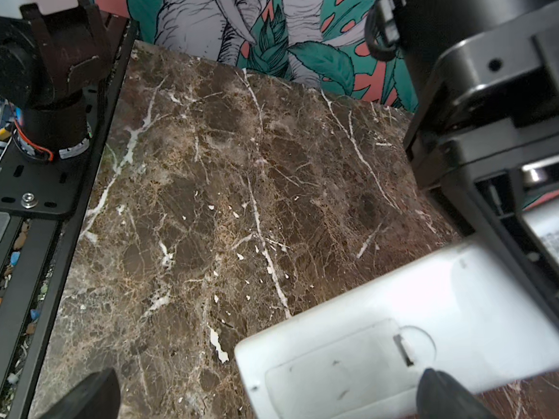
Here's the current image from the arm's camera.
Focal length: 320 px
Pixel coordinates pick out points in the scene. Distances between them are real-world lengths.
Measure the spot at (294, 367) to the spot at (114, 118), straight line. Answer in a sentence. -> They're about 39.9 cm apart.
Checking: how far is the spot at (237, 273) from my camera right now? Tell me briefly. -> About 34.9 cm.
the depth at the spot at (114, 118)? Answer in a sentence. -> That's 41.6 cm.
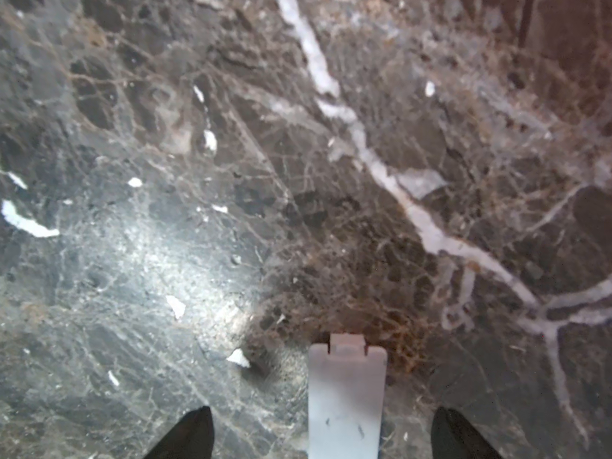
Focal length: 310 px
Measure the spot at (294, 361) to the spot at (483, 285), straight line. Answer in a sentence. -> They're about 6.8 cm apart.
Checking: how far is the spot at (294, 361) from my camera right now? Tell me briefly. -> About 10.8 cm.
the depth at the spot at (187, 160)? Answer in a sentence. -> That's 10.2 cm.
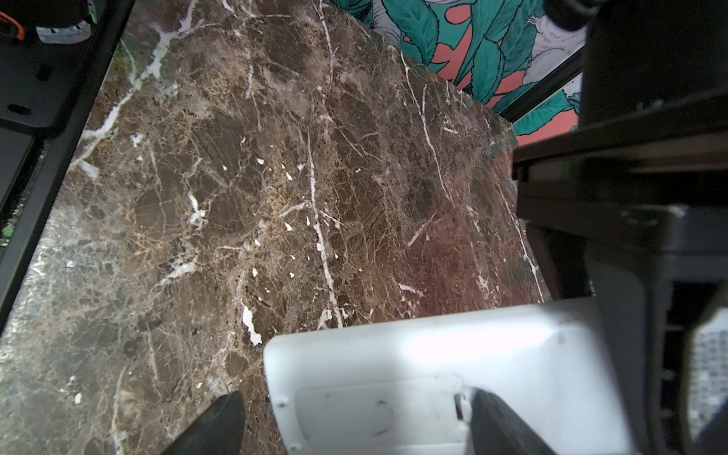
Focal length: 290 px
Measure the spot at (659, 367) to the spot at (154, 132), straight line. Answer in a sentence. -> They're about 32.4 cm apart.
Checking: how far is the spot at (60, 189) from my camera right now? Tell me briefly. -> About 19.6 cm.
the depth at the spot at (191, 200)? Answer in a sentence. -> That's 24.2 cm.
